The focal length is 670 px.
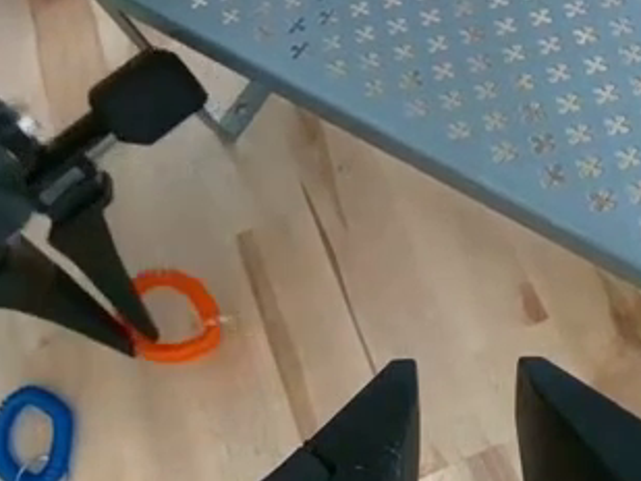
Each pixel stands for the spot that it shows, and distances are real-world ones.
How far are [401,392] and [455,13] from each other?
0.169 metres

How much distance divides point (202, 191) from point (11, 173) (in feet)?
0.485

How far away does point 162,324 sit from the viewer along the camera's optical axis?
37.0 centimetres

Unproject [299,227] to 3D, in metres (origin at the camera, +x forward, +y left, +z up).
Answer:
(0.370, 0.010, 0.007)

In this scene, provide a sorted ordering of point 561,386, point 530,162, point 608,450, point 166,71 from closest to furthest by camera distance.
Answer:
point 608,450, point 561,386, point 530,162, point 166,71

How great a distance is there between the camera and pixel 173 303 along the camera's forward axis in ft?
1.223

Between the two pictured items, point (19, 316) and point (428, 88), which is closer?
point (428, 88)

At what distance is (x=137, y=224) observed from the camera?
1.314ft

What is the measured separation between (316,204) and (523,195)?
0.624 feet

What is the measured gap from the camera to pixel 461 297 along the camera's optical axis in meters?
0.329

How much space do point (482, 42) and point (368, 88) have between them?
40mm

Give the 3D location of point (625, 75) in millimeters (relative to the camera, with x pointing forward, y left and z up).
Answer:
(199, -94, 51)

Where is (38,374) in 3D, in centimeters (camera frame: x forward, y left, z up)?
(38.2, 15.0, -7.3)

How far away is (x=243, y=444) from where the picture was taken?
33.7 centimetres

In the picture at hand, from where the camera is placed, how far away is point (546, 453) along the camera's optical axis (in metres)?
0.085

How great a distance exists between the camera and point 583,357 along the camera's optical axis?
0.301 meters

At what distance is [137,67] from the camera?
28.8 cm

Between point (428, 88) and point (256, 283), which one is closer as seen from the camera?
point (428, 88)

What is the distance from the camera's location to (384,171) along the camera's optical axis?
0.369 meters

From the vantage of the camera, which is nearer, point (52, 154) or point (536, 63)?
point (536, 63)

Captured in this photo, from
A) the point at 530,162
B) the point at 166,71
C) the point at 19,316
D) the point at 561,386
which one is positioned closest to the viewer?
the point at 561,386

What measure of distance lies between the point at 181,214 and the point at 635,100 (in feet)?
0.866

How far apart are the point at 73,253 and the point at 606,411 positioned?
0.865 ft
